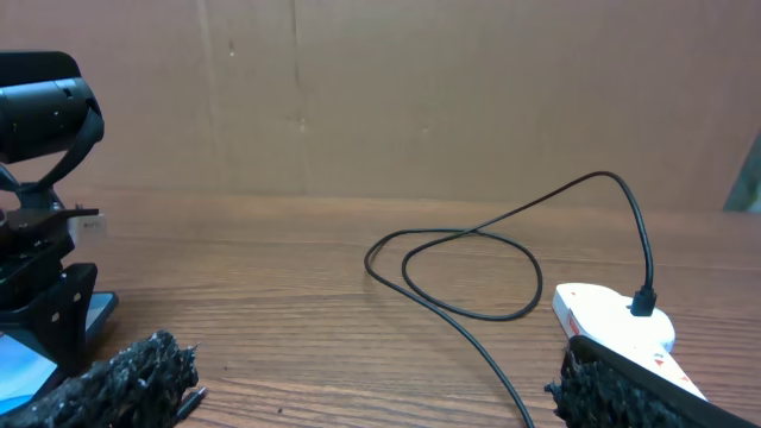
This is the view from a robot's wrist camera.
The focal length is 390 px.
Measured from the camera, the looped charger at (476, 274) is 44.3 cm away.
To be level with the socket at (607, 314), the gripper must still advance 19.5 cm.
The left/right displacement of the socket at (607, 314) relative to the tool tip is 19.8 cm to the right.
